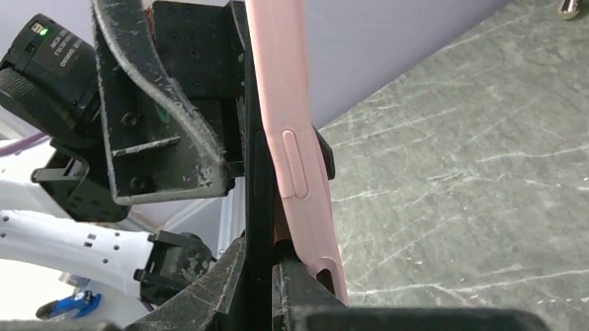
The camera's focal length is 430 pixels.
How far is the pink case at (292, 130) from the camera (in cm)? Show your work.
Real span ≈ 1.2 cm
Endpoints: (266, 135), (312, 128)
Span in pixels = √((312 - 266)² + (135 - 128)²) = 47 px
Depth = focal length × real span / span in pixels = 430 × 1.2 / 47 = 11.0 cm
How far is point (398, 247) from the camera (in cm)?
46.1
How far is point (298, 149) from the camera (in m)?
0.110
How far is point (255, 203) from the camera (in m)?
0.116
